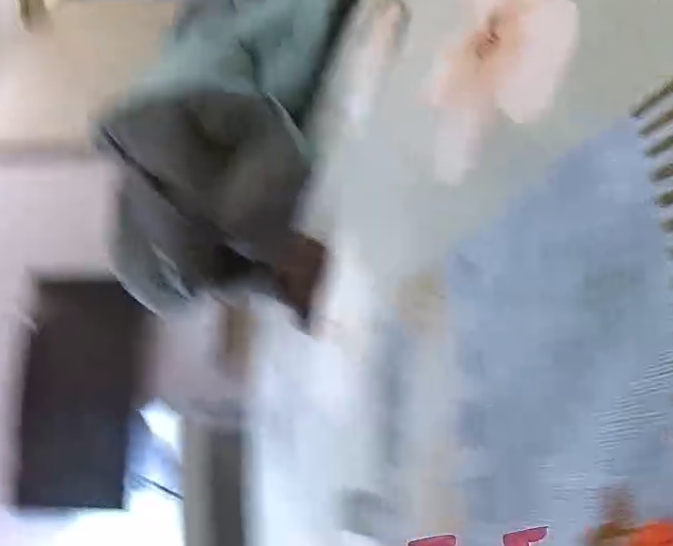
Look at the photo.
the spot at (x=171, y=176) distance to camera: 35 inches
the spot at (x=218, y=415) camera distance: 79 inches
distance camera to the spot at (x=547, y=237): 10 inches
